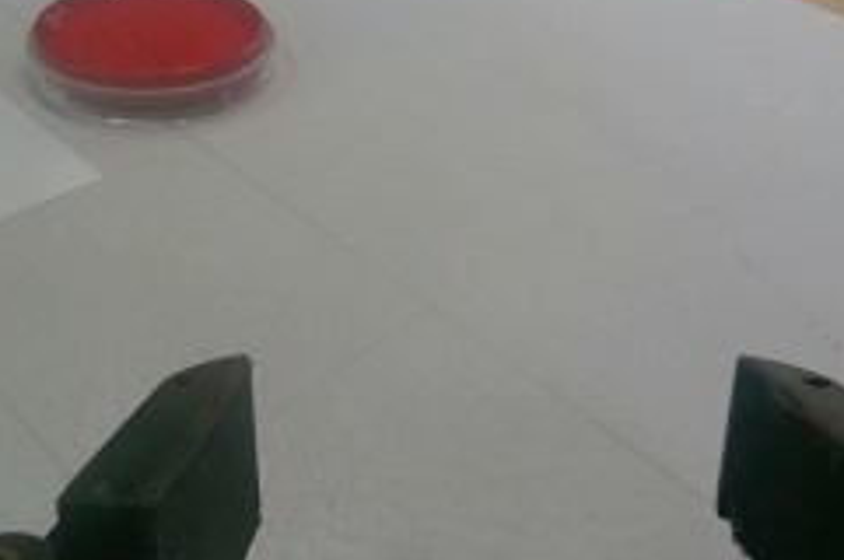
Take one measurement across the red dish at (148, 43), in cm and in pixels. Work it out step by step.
Physical size ~ 7.5 cm
Opposite edges: (29, 45), (267, 45)
Size in pixels = 267 - 29 = 238 px
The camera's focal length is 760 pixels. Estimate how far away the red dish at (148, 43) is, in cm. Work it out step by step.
Depth = focal length * physical size / size in pixels = 760 * 7.5 / 238 = 23.9 cm
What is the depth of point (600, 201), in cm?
23.6
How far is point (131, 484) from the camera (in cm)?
6.7
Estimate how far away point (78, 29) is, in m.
0.253
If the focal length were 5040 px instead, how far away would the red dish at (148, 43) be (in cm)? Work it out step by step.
Depth = focal length * physical size / size in pixels = 5040 * 7.5 / 238 = 158.8 cm
